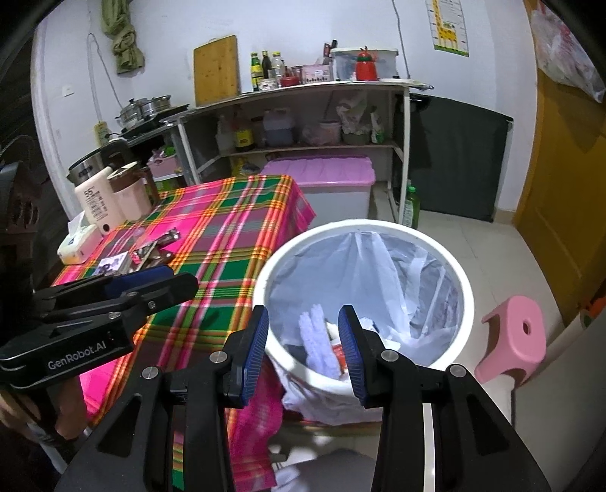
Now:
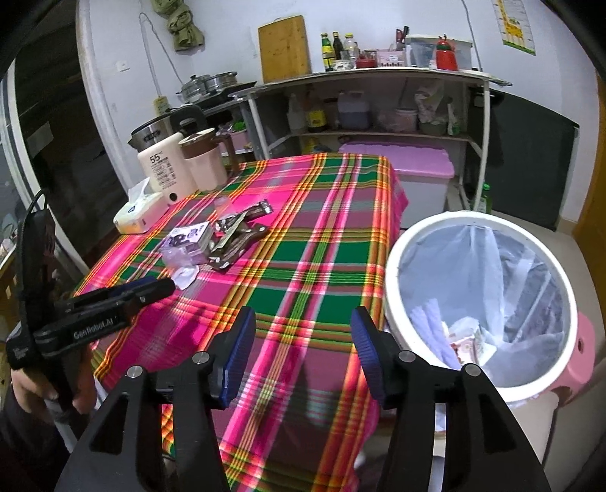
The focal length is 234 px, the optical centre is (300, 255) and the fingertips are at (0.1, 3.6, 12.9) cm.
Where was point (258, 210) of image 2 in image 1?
[168, 238]
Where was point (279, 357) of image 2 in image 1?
[172, 359]
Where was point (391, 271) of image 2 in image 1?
[260, 283]
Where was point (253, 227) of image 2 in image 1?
[162, 254]
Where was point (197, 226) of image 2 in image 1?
[119, 256]
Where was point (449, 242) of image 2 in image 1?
[334, 251]
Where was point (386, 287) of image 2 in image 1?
[254, 297]
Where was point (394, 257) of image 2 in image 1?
[265, 270]
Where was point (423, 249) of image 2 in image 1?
[306, 260]
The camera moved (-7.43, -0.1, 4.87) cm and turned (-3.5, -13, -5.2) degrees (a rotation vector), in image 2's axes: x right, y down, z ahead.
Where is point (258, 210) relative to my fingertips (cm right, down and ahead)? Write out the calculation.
In image 1: (168, 238)
Lens distortion: too large to triangulate
Estimated depth ~ 35.1 cm
Right of the camera ~ -6.5 cm
Down from the camera ~ -6.9 cm
Offset = (right, down, depth) - fingertips = (-6.5, -6.9, 35.1) - (0.1, 3.6, 12.9) = (-6.6, -10.5, 22.2) cm
If I closed now, would that point be between the fingertips? no
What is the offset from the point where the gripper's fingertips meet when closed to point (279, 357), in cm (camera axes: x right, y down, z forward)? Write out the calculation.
In image 1: (172, 359)
Lens distortion: too large to triangulate
Estimated depth ~ 18.0 cm
Right of the camera ~ -1.8 cm
Down from the camera ~ 8.5 cm
Offset = (right, down, depth) - fingertips = (-1.8, 8.5, 18.0) - (0.1, 3.6, 12.9) = (-1.9, 4.9, 5.1) cm
If I closed now, would that point be between the fingertips? no
